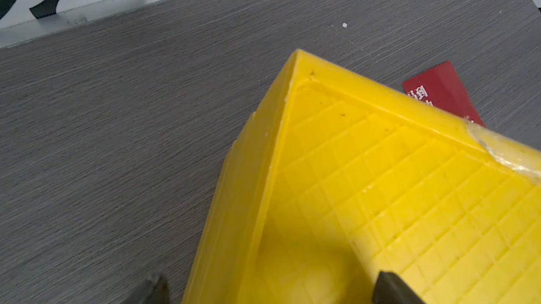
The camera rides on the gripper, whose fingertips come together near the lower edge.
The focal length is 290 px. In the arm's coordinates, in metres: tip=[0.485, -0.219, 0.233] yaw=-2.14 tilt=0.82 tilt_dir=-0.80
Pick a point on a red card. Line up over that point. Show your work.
Red card: at (437, 88)
Going straight down, the gripper lands at: (266, 291)
Error right in the image ≈ 0.303 m
Error up in the image ≈ 0.198 m
Image right, in the arm's axes = (cos(yaw), sin(yaw)) = (cos(-2.14), sin(-2.14)) = (-0.539, -0.842)
Image up, in the arm's axes = (-sin(yaw), cos(yaw)) = (0.842, -0.539)
Move = error right × image right + error up × image up = 0.303 × (-0.539, -0.842) + 0.198 × (0.842, -0.539) = (0.003, -0.362) m
Target = tip + move = (0.485, -0.219) + (0.003, -0.362) = (0.488, -0.581) m
Length of the move = √(0.003² + (-0.362)²) = 0.362 m
Already lined up (within 0.02 m)? 0.362 ≥ 0.02, so no
